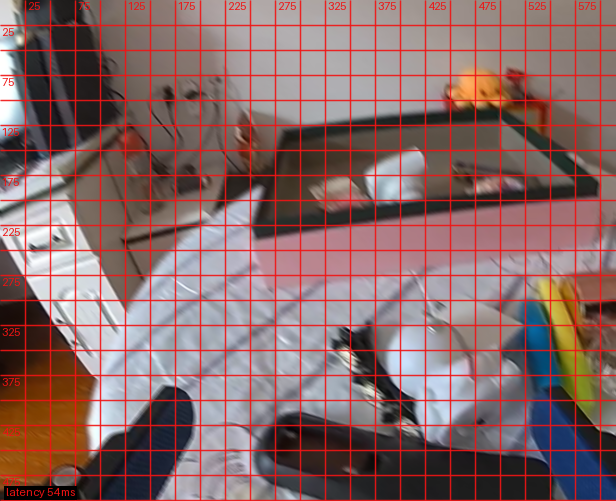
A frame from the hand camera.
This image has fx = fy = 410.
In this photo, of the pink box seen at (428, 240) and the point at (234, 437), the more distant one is the pink box seen at (428, 240).
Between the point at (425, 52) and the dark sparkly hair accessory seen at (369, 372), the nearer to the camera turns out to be the dark sparkly hair accessory seen at (369, 372).
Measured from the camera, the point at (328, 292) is 30.7 cm away.
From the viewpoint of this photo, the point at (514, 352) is 21.7 cm away.
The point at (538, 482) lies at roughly 14.2 cm from the camera.
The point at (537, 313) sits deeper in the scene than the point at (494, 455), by 5.8 cm.
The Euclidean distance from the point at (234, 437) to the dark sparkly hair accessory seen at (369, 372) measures 8.6 cm.
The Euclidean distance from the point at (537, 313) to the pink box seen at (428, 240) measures 10.1 cm.
